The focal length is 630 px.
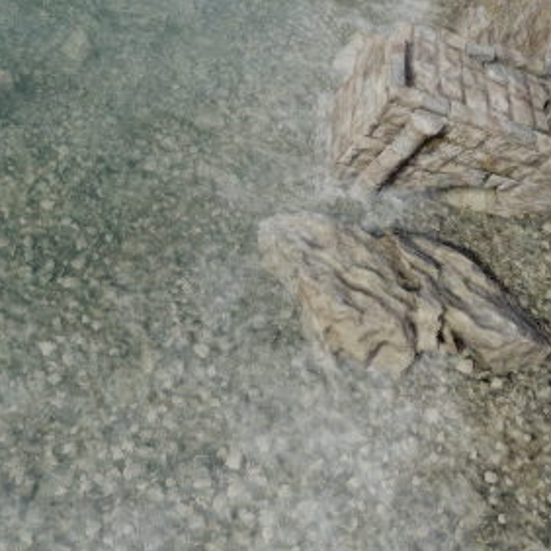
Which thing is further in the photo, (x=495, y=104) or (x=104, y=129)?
(x=104, y=129)

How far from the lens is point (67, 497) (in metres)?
9.31

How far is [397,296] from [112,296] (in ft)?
15.0

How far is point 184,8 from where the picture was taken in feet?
45.7

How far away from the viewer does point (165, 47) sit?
13273 mm

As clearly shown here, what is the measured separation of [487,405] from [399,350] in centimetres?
186

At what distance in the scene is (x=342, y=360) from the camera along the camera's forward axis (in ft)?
35.0

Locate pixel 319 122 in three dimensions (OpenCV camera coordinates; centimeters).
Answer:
(96, -333, 1298)

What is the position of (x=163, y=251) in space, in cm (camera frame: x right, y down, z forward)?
(-186, -52, 1111)

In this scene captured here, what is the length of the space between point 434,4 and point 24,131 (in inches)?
407

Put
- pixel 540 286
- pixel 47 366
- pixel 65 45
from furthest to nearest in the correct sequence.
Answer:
pixel 65 45, pixel 540 286, pixel 47 366

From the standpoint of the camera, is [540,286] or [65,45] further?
[65,45]

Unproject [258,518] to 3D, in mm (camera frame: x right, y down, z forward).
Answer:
(-153, 3286, 9586)

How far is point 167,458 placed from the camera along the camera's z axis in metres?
9.71

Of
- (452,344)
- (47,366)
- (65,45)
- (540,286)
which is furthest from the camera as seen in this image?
(65,45)

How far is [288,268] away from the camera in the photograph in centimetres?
1114

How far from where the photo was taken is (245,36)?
13862mm

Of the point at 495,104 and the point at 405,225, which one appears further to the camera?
the point at 405,225

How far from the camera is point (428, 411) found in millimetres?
10482

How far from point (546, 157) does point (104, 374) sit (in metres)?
8.16

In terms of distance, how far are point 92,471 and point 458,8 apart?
12893 millimetres

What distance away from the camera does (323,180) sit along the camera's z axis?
12130 millimetres

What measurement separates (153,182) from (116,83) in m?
2.52
